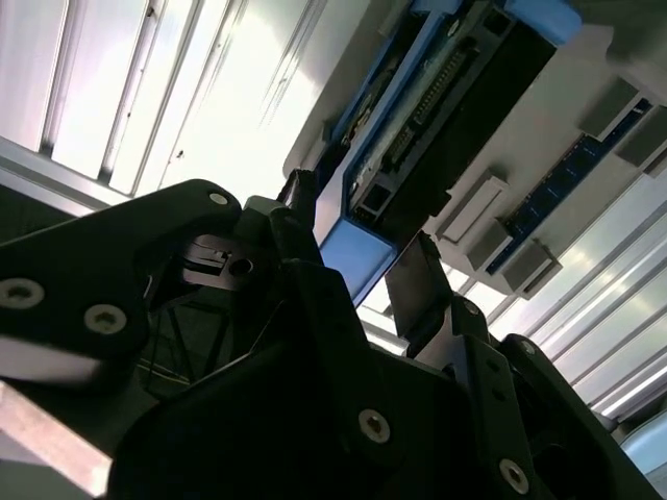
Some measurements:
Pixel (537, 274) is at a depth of twenty-nine centimetres.
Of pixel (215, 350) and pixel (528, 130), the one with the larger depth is pixel (215, 350).
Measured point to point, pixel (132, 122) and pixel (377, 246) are twenty-two centimetres apart.
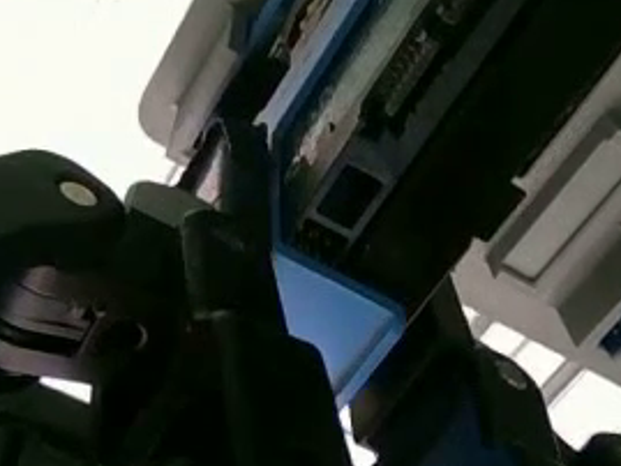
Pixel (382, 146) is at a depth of eleven centimetres.
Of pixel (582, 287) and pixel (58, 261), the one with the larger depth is pixel (582, 287).
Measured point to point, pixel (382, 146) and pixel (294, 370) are four centimetres apart.
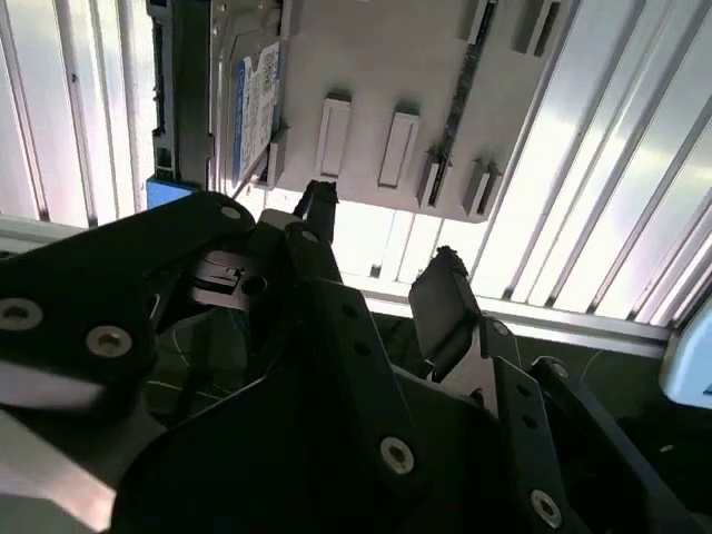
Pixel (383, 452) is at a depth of six centimetres.
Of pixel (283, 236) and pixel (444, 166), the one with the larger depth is pixel (444, 166).
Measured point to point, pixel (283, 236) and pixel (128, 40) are twenty-seven centimetres apart.
